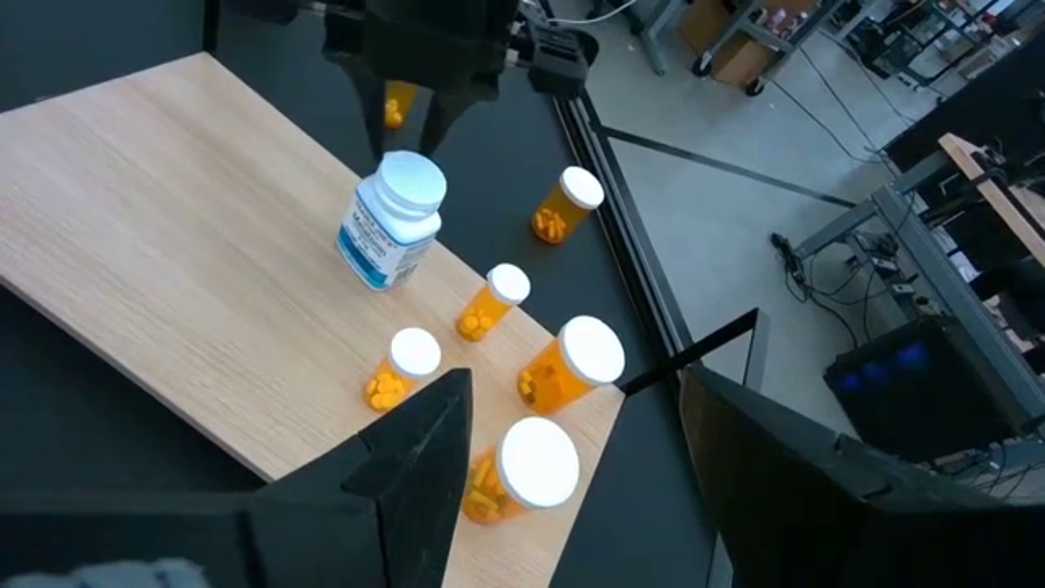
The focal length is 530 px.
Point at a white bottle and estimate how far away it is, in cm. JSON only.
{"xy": [389, 222], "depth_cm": 29.6}
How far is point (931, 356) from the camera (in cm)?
197.9
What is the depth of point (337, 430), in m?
0.288
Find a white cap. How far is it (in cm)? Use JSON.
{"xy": [539, 463], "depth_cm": 26.3}
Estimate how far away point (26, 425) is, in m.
0.261
